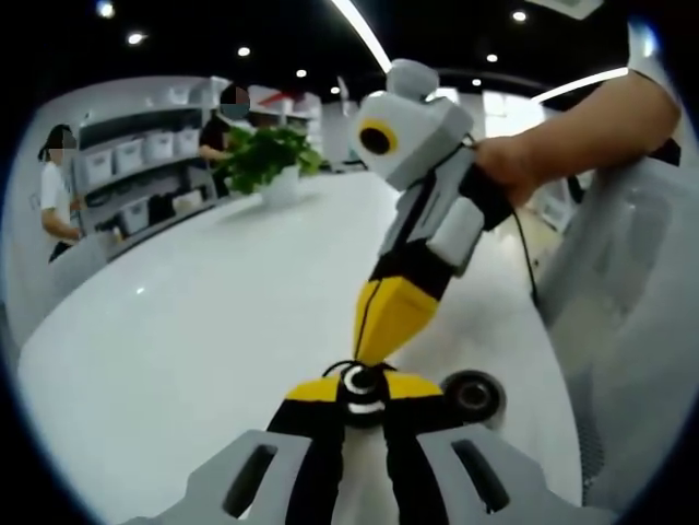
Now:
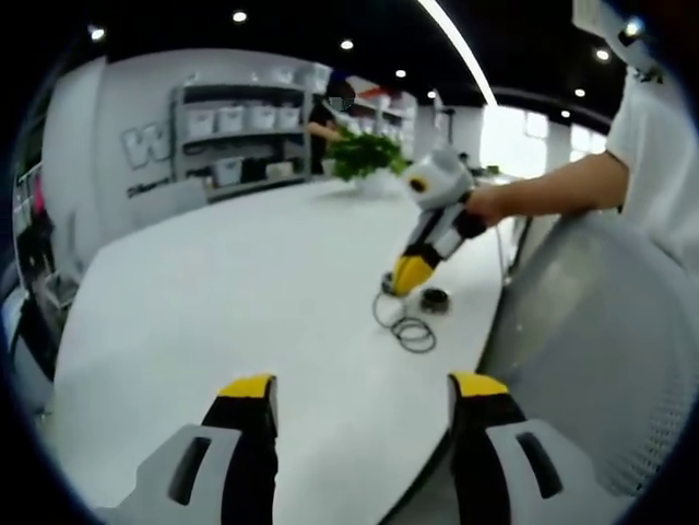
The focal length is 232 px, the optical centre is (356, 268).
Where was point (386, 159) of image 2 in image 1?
[292, 153]
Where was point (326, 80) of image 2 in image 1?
[221, 92]
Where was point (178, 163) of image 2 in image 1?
[84, 219]
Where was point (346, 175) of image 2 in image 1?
[247, 187]
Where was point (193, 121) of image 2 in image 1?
[91, 167]
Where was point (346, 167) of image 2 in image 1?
[246, 177]
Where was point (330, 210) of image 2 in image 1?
[230, 237]
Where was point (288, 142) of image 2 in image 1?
[192, 169]
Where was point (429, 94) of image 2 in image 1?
[333, 90]
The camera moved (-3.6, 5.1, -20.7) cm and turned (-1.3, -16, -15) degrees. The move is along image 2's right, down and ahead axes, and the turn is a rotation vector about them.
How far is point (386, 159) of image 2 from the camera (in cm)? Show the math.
Match in image 1: (292, 153)
Lens distortion: too large to triangulate
Depth by eye ≈ 83.9 cm
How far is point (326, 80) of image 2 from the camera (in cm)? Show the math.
Match in image 1: (221, 92)
Lens distortion: too large to triangulate
Depth by eye ≈ 219.6 cm
